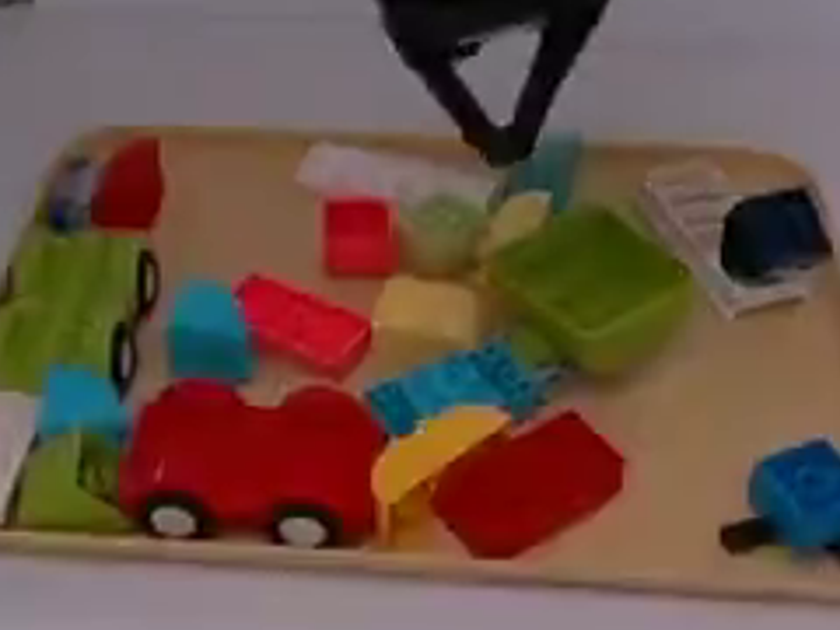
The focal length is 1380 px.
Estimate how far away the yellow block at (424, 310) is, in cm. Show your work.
True size ≈ 4.2 cm
Opposite edges: (380, 301), (476, 321)
Size in pixels = √((476 − 380)² + (321 − 301)²) = 98 px
Distance from the camera = focal length × true size ÷ size in pixels = 1380 × 4.2 ÷ 98 = 59.1 cm
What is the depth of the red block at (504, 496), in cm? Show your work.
True size ≈ 6.8 cm
Opposite edges: (448, 529), (604, 441)
Size in pixels = √((604 − 448)² + (529 − 441)²) = 179 px
Distance from the camera = focal length × true size ÷ size in pixels = 1380 × 6.8 ÷ 179 = 52.4 cm
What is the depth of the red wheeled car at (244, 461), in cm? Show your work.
True size ≈ 8.9 cm
Opposite edges: (129, 453), (370, 471)
Size in pixels = √((370 − 129)² + (471 − 453)²) = 242 px
Distance from the camera = focal length × true size ÷ size in pixels = 1380 × 8.9 ÷ 242 = 50.8 cm
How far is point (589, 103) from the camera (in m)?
0.748
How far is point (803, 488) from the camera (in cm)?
49.4
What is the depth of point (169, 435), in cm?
51.3
